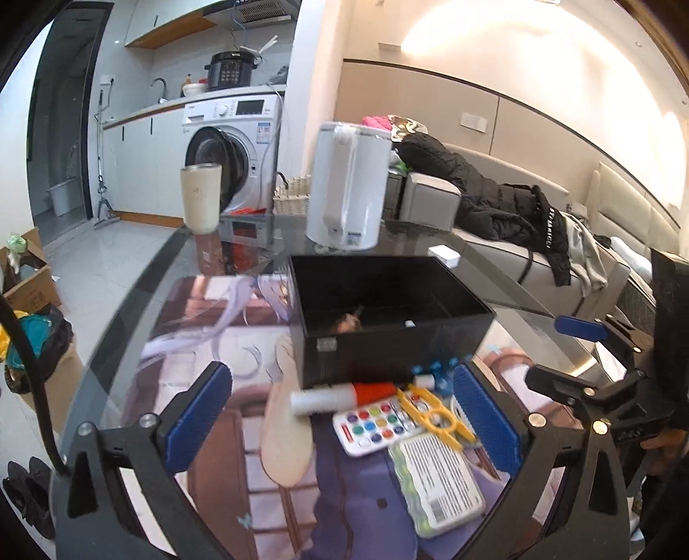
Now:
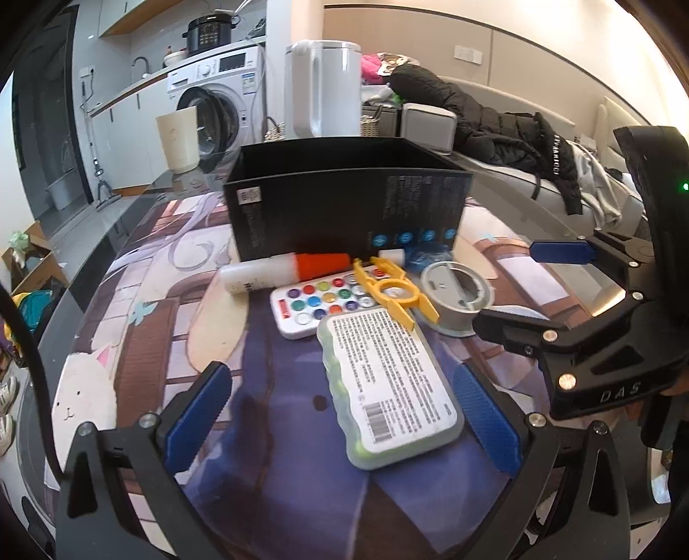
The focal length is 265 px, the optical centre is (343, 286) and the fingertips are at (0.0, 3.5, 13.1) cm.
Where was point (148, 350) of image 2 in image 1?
[221, 461]
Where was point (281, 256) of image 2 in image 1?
[342, 386]
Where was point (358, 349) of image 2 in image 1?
[422, 464]
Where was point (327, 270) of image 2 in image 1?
[376, 397]
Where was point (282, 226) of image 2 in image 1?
[343, 362]
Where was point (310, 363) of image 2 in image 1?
[373, 475]
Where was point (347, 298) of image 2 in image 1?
[394, 423]
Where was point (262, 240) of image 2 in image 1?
[329, 374]
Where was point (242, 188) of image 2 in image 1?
[321, 338]
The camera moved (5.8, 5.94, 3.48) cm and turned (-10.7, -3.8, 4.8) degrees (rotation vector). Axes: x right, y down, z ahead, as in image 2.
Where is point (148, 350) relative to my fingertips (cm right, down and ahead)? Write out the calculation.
Match in image 1: (221, 461)
Lens distortion: too large to triangulate
Estimated depth ≈ 13.1 cm
Right of the camera ≈ -12.3 cm
Down from the camera ≈ 4.0 cm
From the fingertips = (right, down, depth) - fingertips = (-12.3, 4.0, 13.1) - (0.0, 3.5, 13.1) = (-12.3, 0.5, 0.0) cm
Between the fingers? no
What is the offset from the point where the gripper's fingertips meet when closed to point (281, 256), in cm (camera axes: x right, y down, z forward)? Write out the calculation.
Match in image 1: (342, 386)
Lens distortion: small
With the camera's turn undone = (342, 386) rotated by (10.7, 3.8, -4.8) degrees = (365, 332)
Shift in x = 365 - 281 = 84 px
Pixels from centre = 365 - 343 = 22 px
Depth = (focal length · move right - pixels from centre · move ahead) / shift = (265 · 5.8 - 22 · 3.48) / 84 = (1537 - 76.56) / 84 = 1460.44 / 84 = 17.4 cm
Right of the camera = (x - centre x) · depth / focal length = (281 - 343) · 17.4 / 265 = -4.1 cm
Down from the camera = (y - centre y) · depth / focal length = (256 - 286) · 17.4 / 265 = -2.0 cm
From the fingertips = (right, down, depth) - fingertips = (-4.1, -2.0, 17.4) - (0.0, 3.5, 13.1) = (-4.1, -5.5, 4.3) cm
Between the fingers? no
